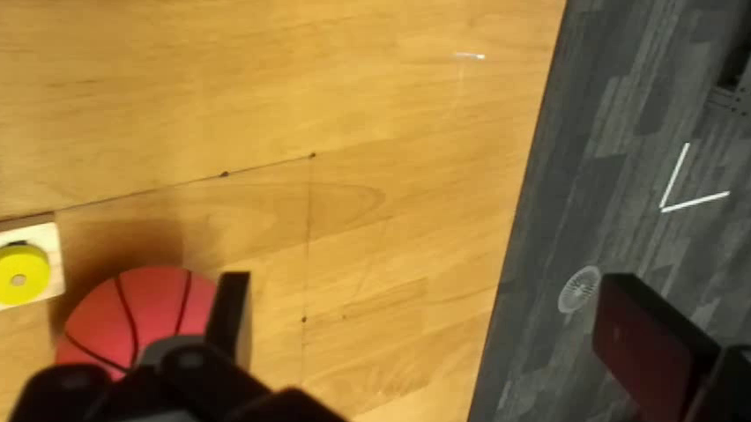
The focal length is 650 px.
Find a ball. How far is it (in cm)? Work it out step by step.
Pixel: (137, 315)
Edge pixels: (56, 357), (209, 280)
Apparent size = sqrt((209 - 56)^2 + (357 - 280)^2) = 171 px
Physical size ≈ 9.8 cm
Distance = focal length * physical size / apparent size = 650 * 9.8 / 171 = 37.3 cm
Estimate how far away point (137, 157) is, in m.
0.40
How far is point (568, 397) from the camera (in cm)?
294.9
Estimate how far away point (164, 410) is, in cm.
11.1
